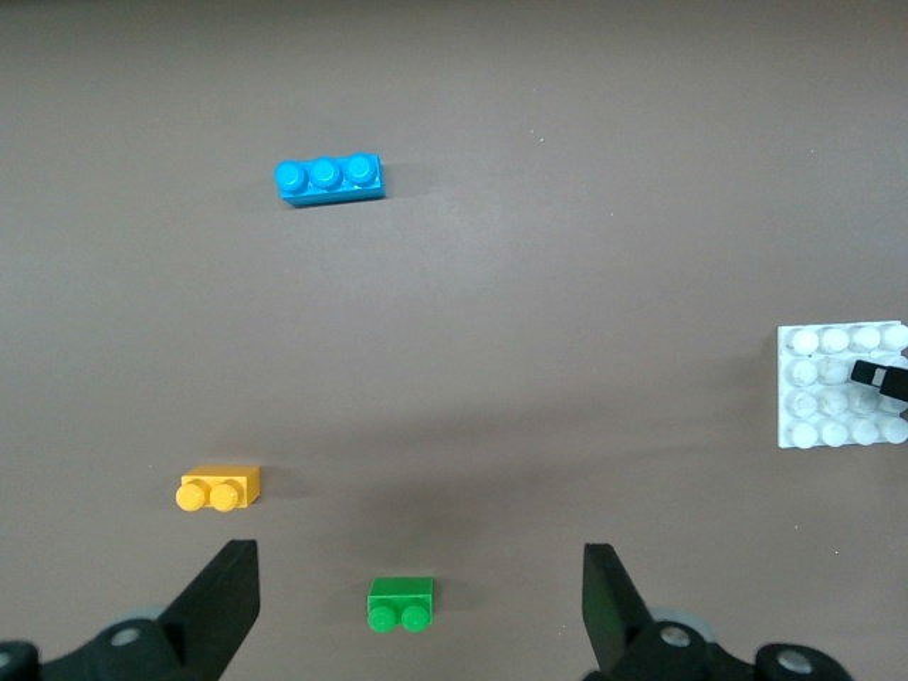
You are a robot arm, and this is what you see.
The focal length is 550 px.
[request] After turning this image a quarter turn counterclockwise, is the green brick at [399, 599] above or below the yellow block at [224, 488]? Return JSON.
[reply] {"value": "above"}
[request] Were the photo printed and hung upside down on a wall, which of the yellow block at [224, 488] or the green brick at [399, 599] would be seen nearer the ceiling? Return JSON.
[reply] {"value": "the green brick"}
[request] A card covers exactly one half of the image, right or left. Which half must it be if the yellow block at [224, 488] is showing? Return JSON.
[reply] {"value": "right"}
